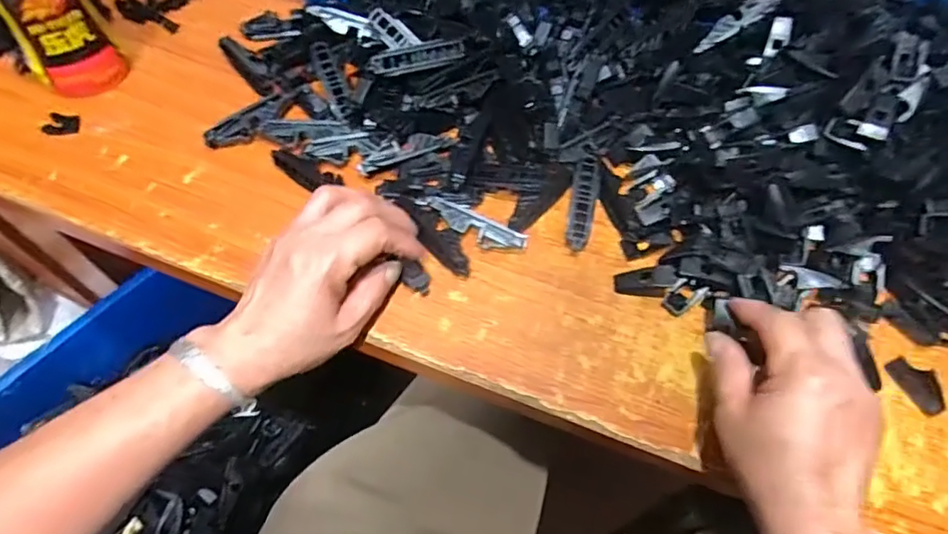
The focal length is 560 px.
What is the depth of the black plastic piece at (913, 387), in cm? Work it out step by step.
Endpoints: (897, 357), (944, 411)
Actual span ≈ 4.8 cm
Apparent span = √((944 − 897)² + (411 − 357)²) = 72 px
Depth = focal length × actual span ÷ apparent span = 560 × 4.8 ÷ 72 = 37.3 cm
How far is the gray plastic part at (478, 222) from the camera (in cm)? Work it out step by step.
Endpoints: (417, 199), (523, 249)
Actual span ≈ 8.8 cm
Apparent span = √((523 − 417)² + (249 − 199)²) = 117 px
Depth = focal length × actual span ÷ apparent span = 560 × 8.8 ÷ 117 = 42.1 cm
